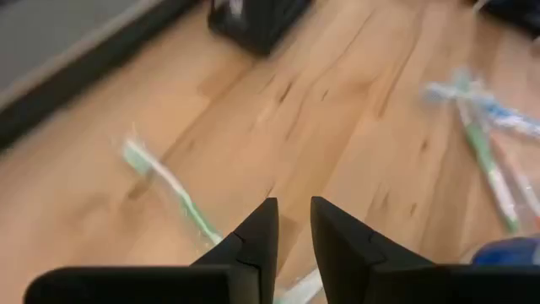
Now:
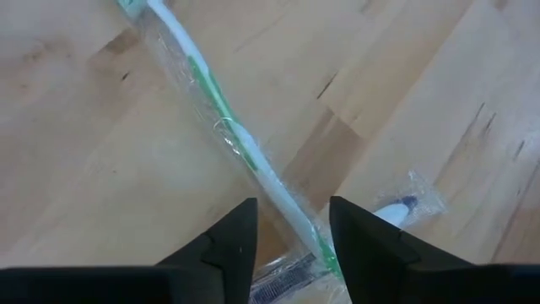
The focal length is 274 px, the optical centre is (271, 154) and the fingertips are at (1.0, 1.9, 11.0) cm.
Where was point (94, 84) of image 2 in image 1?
[121, 220]
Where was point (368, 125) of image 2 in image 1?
[300, 213]
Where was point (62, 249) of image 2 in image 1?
out of view
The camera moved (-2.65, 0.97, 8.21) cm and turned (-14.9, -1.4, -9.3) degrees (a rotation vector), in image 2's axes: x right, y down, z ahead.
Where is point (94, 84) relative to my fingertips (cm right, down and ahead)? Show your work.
Match in image 1: (121, 220)
Lens distortion: small
Without the rotation = (121, 220) rotated by (14.9, 1.4, 9.3) degrees = (129, 124)
Shift in y = 124 − 84 = 40 px
Pixels from centre = 124 − 154 = -30 px
Depth = (focal length × move down − pixels from centre × move ahead) ÷ shift = (274 × 0.97 − (-30) × 8.21) ÷ 40 = (265.78 − (-246.3)) ÷ 40 = 512.08 ÷ 40 = 12.8 cm
Right of the camera = (x − centre x) × depth ÷ focal length = (94 − 271) × 12.8 ÷ 274 = -8.3 cm
Down from the camera = (y − centre y) × depth ÷ focal length = (84 − 154) × 12.8 ÷ 274 = -3.3 cm
Offset = (right, down, depth) − fingertips = (-8.3, -3.3, 12.8) − (1.0, 1.9, 11.0) = (-9.3, -5.2, 1.8) cm
Between the fingers? no
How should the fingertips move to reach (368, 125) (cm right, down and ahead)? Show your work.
Match in image 1: (300, 213)
Lens distortion: small
Without the rotation = (300, 213) rotated by (14.9, 1.4, 9.3) degrees = (302, 146)
Shift in x = 302 − 368 = -66 px
Pixels from centre = 302 − 271 = 31 px
Depth = (focal length × move right − pixels from centre × move ahead) ÷ shift = (274 × (-2.65) − 31 × 8.21) ÷ (-66) = (-726.1 − 254.51) ÷ (-66) = -980.61 ÷ (-66) = 14.9 cm
Right of the camera = (x − centre x) × depth ÷ focal length = (368 − 271) × 14.9 ÷ 274 = 5.3 cm
Down from the camera = (y − centre y) × depth ÷ focal length = (125 − 154) × 14.9 ÷ 274 = -1.6 cm
Offset = (right, down, depth) − fingertips = (5.3, -1.6, 14.9) − (1.0, 1.9, 11.0) = (4.3, -3.5, 3.9) cm
Between the fingers? no
